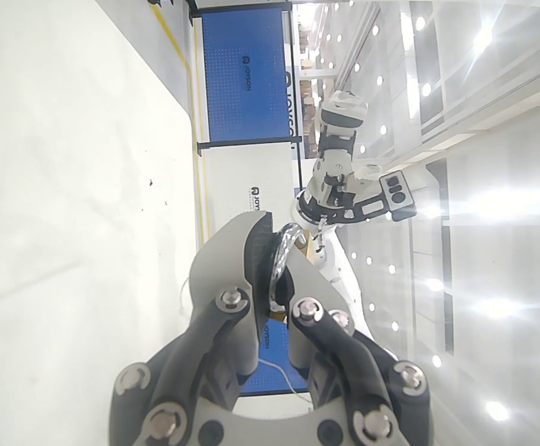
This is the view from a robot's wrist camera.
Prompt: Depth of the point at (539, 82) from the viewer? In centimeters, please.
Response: Close to 245.6 centimeters.

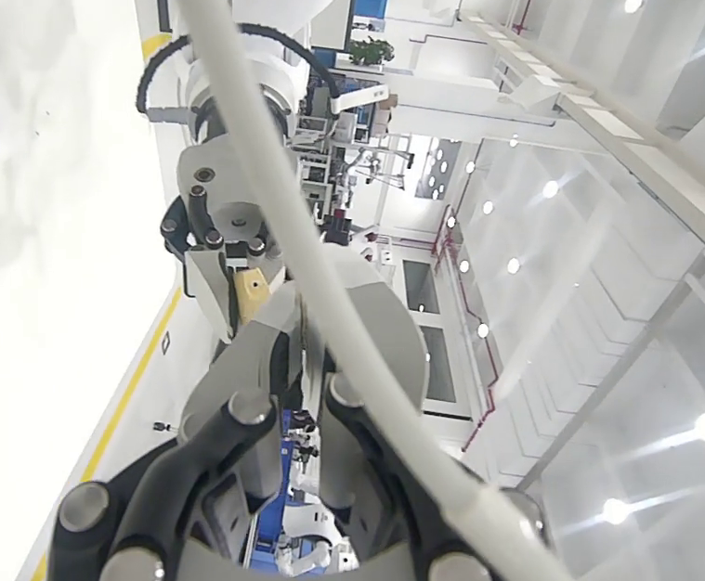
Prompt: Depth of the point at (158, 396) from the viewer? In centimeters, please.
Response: Close to 270.2 centimeters.

